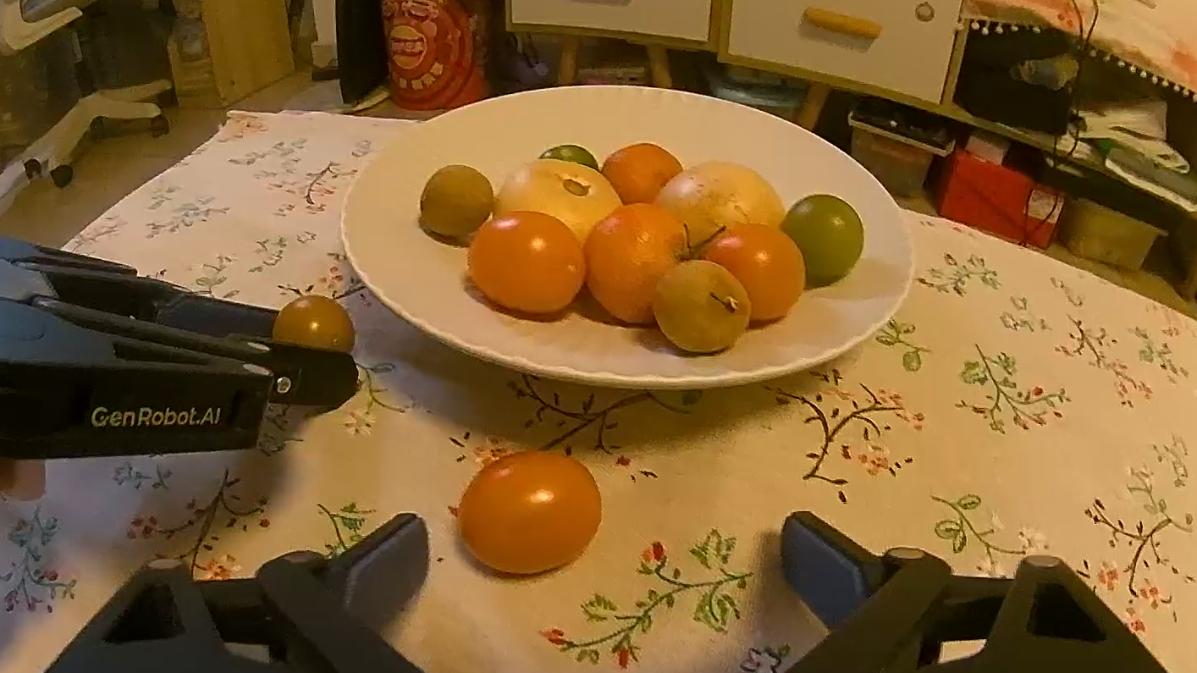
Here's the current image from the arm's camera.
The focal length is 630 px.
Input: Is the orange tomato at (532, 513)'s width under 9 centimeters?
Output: yes
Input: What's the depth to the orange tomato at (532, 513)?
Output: 14.6 centimeters
